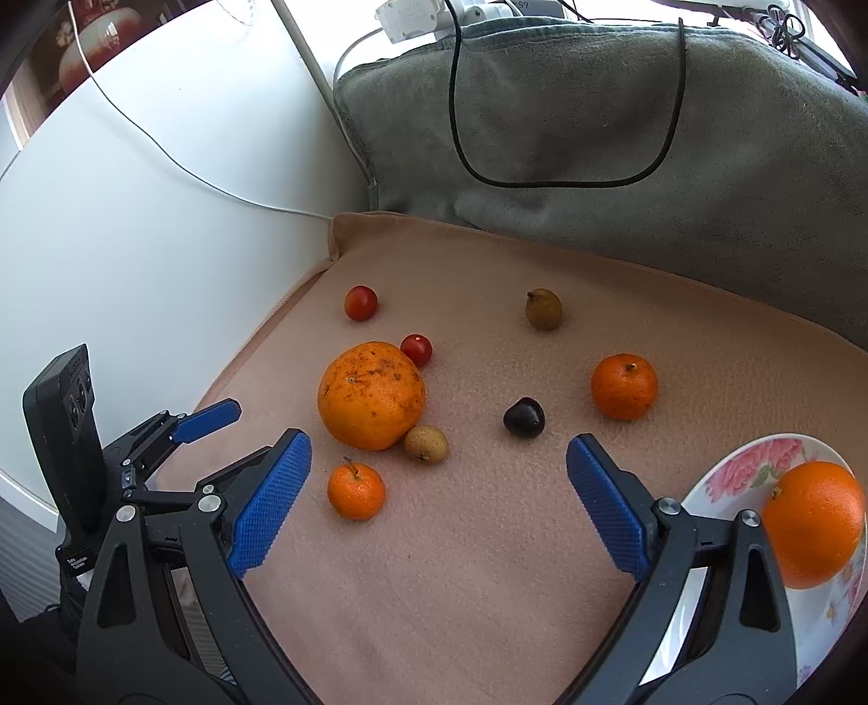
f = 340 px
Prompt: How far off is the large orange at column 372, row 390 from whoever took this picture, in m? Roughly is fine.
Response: 0.20

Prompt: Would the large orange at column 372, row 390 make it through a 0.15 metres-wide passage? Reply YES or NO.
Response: YES

